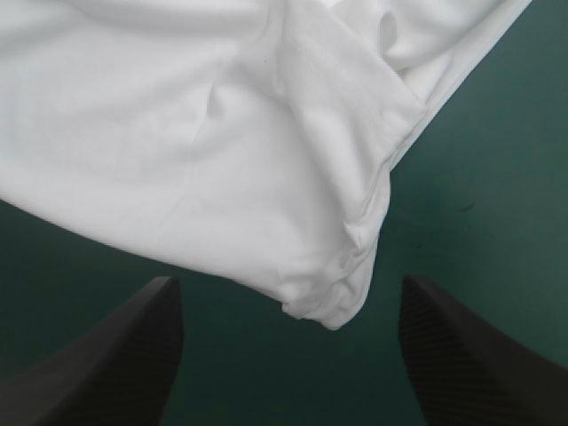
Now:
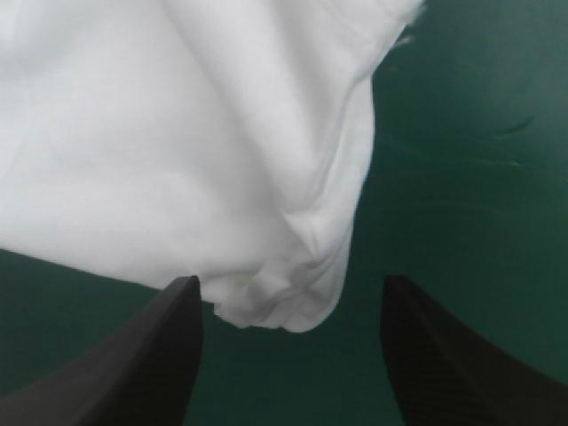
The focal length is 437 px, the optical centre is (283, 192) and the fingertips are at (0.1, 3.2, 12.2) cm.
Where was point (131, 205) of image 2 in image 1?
[245, 233]
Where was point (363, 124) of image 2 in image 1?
[385, 189]
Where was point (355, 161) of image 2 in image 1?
[381, 205]
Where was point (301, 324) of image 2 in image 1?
[338, 318]
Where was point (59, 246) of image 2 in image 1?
[195, 255]
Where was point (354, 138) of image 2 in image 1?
[381, 194]
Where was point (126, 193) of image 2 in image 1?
[243, 226]
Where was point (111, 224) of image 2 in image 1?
[231, 243]
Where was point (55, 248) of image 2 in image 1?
[192, 257]
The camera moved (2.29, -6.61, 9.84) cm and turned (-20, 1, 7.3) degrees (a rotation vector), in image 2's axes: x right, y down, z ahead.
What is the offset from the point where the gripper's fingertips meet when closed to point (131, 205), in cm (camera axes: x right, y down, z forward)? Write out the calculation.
In image 1: (245, 233)
Lens distortion: small
Corrected for the turn = (245, 233) rotated by (20, -1, -7.3) degrees = (232, 83)
Shift in y = 83 − 205 = -122 px
Pixels from centre = 83 − 192 = -109 px
Depth = (focal length × move down − pixels from centre × move ahead) ÷ shift = (437 × (-6.61) − (-109) × 9.84) ÷ (-122) = (-2888.57 − (-1072.56)) ÷ (-122) = -1816.01 ÷ (-122) = 14.9 cm
Right of the camera = (x − centre x) × depth ÷ focal length = (131 − 283) × 14.9 ÷ 437 = -5.2 cm
Down from the camera = (y − centre y) × depth ÷ focal length = (205 − 192) × 14.9 ÷ 437 = 0.4 cm
Offset = (right, down, depth) − fingertips = (-5.2, 0.4, 14.9) − (0.1, 3.2, 12.2) = (-5.3, -2.8, 2.7) cm
Between the fingers? no
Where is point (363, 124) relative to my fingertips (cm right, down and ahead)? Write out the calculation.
In image 1: (385, 189)
Lens distortion: small
Corrected for the turn = (385, 189) rotated by (20, -1, -7.3) degrees = (372, 16)
Shift in y = 16 − 124 = -108 px
Pixels from centre = 16 − 192 = -176 px
Depth = (focal length × move down − pixels from centre × move ahead) ÷ shift = (437 × (-6.61) − (-176) × 9.84) ÷ (-108) = (-2888.57 − (-1731.84)) ÷ (-108) = -1156.73 ÷ (-108) = 10.7 cm
Right of the camera = (x − centre x) × depth ÷ focal length = (363 − 283) × 10.7 ÷ 437 = 2.0 cm
Down from the camera = (y − centre y) × depth ÷ focal length = (124 − 192) × 10.7 ÷ 437 = -1.7 cm
Offset = (right, down, depth) − fingertips = (2.0, -1.7, 10.7) − (0.1, 3.2, 12.2) = (1.9, -4.9, -1.5) cm
Between the fingers? no
